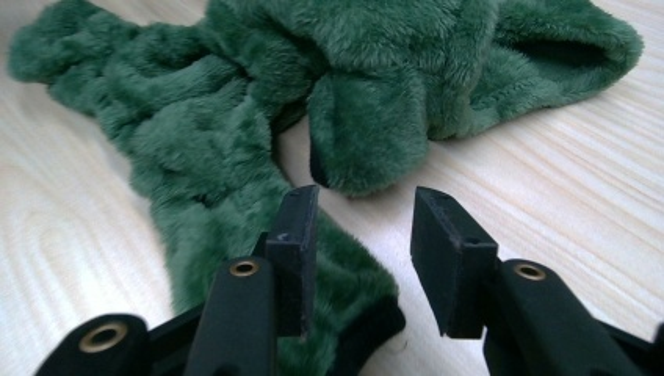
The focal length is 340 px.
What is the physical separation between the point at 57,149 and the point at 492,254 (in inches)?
8.19

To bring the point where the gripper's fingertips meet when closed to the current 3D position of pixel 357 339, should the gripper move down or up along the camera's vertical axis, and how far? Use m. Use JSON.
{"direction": "down", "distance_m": 0.037}

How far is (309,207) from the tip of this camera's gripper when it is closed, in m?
0.030

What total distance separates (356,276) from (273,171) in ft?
0.209

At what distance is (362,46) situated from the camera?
11.9cm

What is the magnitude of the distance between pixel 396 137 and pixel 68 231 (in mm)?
150

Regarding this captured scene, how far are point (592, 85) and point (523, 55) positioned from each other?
0.038 meters

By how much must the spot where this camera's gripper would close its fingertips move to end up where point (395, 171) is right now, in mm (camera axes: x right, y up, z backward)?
(16, 15, -20)

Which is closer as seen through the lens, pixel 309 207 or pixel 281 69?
pixel 309 207

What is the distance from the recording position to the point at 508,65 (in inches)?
6.74

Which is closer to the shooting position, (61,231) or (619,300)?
(619,300)

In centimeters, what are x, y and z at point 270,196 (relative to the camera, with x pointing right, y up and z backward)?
(-2.2, -0.3, -12.4)

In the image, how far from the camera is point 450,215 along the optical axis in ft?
0.269

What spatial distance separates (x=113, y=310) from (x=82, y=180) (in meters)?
0.071

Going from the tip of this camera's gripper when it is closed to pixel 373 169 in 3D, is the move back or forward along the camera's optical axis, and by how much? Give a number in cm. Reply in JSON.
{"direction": "forward", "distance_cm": 1.9}

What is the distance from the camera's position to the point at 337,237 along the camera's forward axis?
0.346 feet

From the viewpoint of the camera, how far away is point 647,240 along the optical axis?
13.9cm

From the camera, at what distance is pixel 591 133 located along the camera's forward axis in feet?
0.551

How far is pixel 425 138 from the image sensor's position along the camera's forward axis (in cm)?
13.4

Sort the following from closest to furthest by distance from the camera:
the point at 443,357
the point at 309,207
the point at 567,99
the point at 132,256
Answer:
the point at 309,207 < the point at 443,357 < the point at 132,256 < the point at 567,99

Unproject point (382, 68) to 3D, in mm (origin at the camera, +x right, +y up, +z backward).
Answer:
(19, 43, -122)

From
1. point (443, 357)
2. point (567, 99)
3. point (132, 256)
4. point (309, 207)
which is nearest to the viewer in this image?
point (309, 207)

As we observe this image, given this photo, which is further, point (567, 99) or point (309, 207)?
point (567, 99)

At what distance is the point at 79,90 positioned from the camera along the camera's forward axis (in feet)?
0.543

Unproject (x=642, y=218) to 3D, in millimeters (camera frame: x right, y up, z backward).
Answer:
(134, -13, -144)

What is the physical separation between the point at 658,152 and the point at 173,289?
0.218m

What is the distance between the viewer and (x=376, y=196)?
6.07 inches
